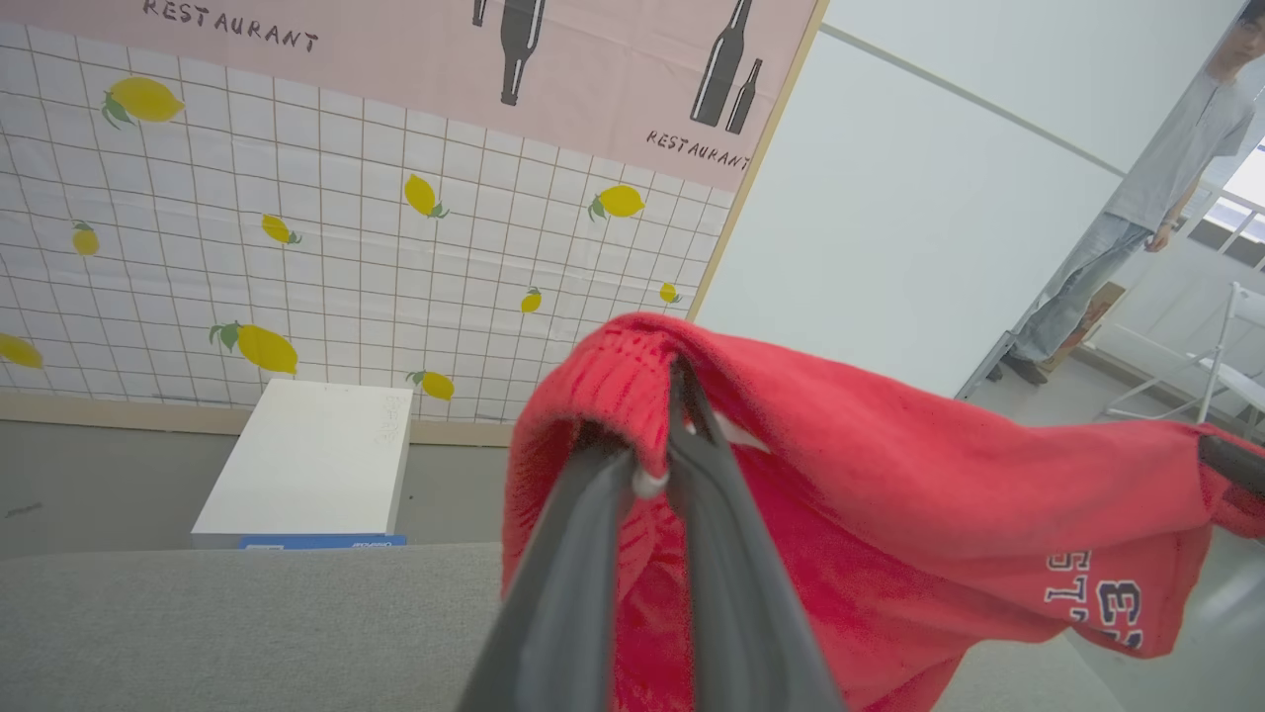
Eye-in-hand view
Going by the picture, should the red garment seen at 1012,567 be shifted left or right to make it more off-centre?
Answer:
Right.
To move the red garment seen at 1012,567 farther from the middle of the picture, which way would it have to go, right or left?
Answer:
Right.
